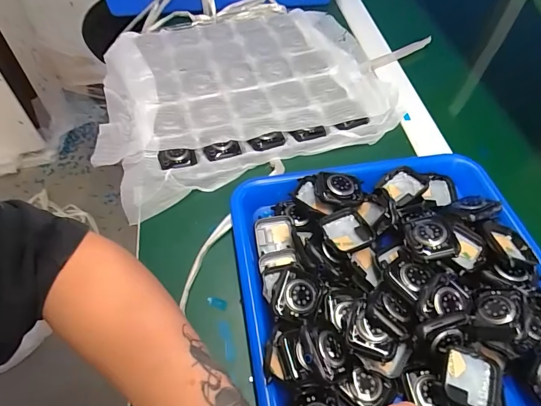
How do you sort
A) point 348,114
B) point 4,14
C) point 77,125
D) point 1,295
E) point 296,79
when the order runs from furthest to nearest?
point 77,125 > point 4,14 > point 296,79 > point 348,114 > point 1,295

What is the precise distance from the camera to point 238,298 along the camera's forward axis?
1.065 ft

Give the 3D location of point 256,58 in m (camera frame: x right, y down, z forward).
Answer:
(-0.019, -0.195, 0.518)

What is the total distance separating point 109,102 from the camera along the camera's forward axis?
0.474m

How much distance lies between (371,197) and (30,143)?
1.341 metres

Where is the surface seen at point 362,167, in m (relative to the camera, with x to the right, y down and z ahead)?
(0.091, -0.035, 0.378)

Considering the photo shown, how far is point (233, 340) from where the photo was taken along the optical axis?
12.16 inches

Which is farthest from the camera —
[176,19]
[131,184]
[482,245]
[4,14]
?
[4,14]

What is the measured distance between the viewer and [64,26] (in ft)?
4.555

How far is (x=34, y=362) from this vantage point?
968 mm

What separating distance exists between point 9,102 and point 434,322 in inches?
54.06

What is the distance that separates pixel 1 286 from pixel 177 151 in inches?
8.30

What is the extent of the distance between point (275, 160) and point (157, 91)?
0.179 m

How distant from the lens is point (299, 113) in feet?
1.467

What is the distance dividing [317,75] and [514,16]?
1.984 ft

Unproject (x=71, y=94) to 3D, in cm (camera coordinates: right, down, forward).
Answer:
(-80.2, -43.8, 154.6)

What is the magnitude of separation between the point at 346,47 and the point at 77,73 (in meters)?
1.369

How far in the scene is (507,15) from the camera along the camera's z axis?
0.815m

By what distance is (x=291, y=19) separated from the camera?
1.893ft

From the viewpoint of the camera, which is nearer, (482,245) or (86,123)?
(482,245)

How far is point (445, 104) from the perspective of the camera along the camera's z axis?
3.506 ft

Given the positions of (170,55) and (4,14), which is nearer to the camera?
(170,55)
